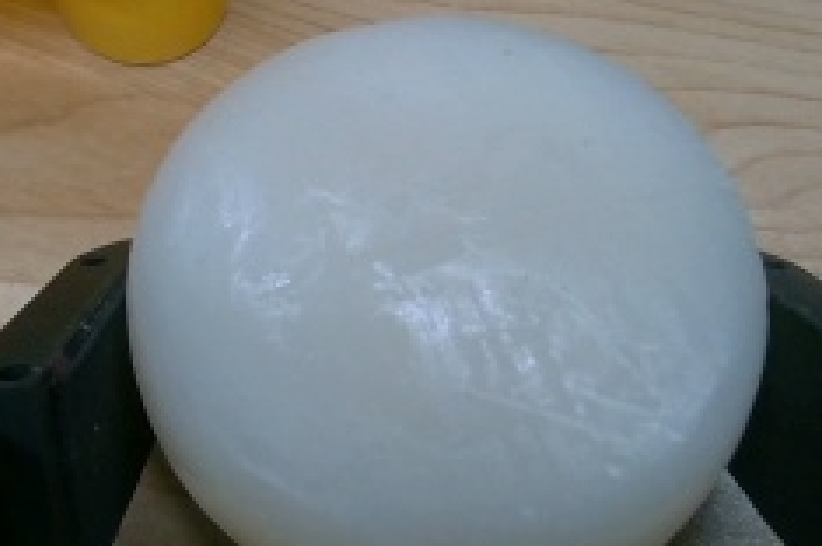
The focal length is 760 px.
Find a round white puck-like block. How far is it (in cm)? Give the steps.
Position in the image: (449, 288)
Endpoints: (131, 322), (764, 322)
Size in pixels = 764 - 131 = 633 px
Physical size ~ 5.9 cm
Distance = focal length * physical size / size in pixels = 760 * 5.9 / 633 = 7.1 cm
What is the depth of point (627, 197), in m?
0.070
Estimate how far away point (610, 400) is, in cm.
6.3
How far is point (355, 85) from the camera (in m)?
0.075
